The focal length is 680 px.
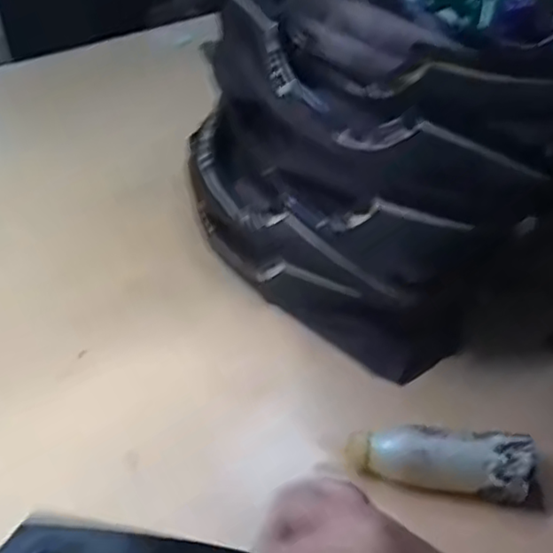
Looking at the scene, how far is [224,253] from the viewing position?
0.659m

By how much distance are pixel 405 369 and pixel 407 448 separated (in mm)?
95

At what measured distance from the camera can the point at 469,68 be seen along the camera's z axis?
1.429ft

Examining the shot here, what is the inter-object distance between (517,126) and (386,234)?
11.7 centimetres

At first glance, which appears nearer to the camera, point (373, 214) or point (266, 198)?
point (373, 214)

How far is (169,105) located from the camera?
1051 millimetres

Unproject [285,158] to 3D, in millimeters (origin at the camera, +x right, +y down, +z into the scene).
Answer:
(8, -98, 570)

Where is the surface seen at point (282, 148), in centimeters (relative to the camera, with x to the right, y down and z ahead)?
(0.5, -10.6, 57.3)

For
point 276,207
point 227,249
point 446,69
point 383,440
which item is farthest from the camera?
point 227,249

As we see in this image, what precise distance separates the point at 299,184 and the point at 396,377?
17.6 centimetres

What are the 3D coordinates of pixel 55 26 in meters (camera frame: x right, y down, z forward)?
(-0.427, -0.484, 1.356)

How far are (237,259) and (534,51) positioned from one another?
0.312m

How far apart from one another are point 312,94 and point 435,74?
0.097 meters

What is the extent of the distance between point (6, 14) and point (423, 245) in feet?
3.854

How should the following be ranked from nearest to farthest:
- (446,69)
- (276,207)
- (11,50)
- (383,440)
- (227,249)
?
1. (446,69)
2. (383,440)
3. (276,207)
4. (227,249)
5. (11,50)

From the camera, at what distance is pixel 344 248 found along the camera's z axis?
525 millimetres

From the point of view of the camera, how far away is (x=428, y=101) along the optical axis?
46.3 cm

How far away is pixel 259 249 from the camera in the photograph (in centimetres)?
61.1

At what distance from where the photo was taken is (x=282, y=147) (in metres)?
0.574

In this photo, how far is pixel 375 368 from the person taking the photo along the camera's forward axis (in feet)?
1.864

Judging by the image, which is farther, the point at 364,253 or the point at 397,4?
the point at 397,4

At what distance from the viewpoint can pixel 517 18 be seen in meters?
0.544

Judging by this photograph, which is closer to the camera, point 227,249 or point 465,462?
point 465,462
